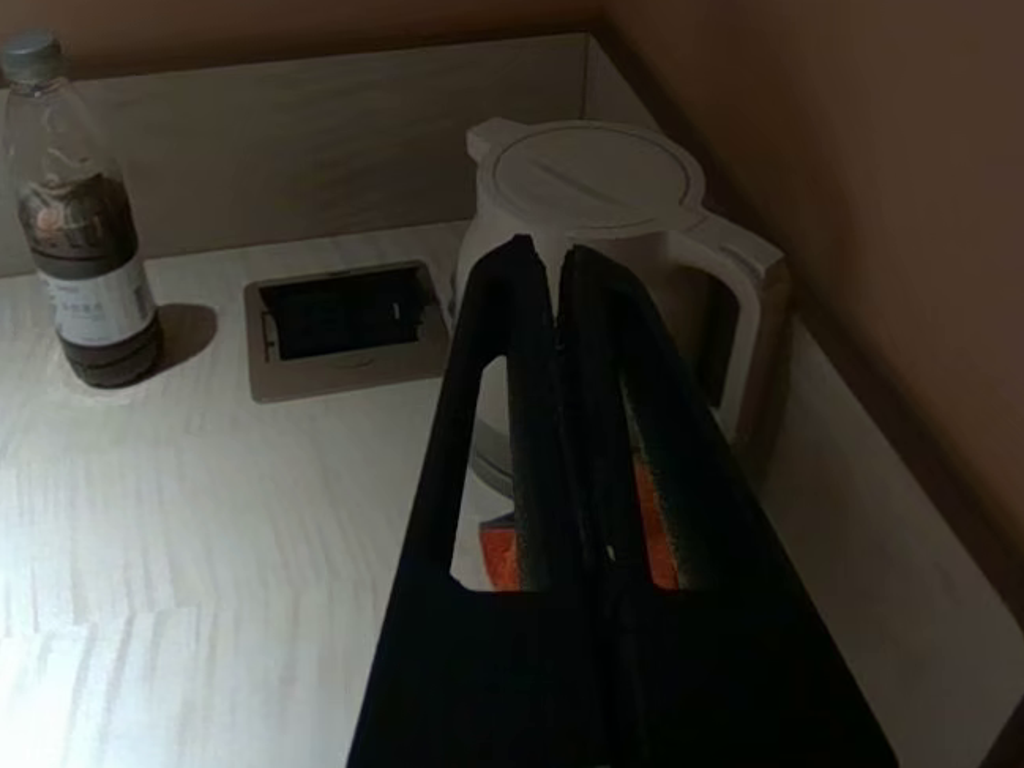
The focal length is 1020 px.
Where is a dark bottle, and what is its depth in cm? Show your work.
Pixel: (73, 205)
Edges: (23, 226), (125, 192)
Size in the image = √((125 − 23)² + (226 − 192)²) = 108 px
Physical size ≈ 6.0 cm
Distance = focal length × physical size / size in the image = 1020 × 6.0 / 108 = 56.7 cm
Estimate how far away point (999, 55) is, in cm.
35.4
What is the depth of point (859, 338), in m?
0.467
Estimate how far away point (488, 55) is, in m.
0.723
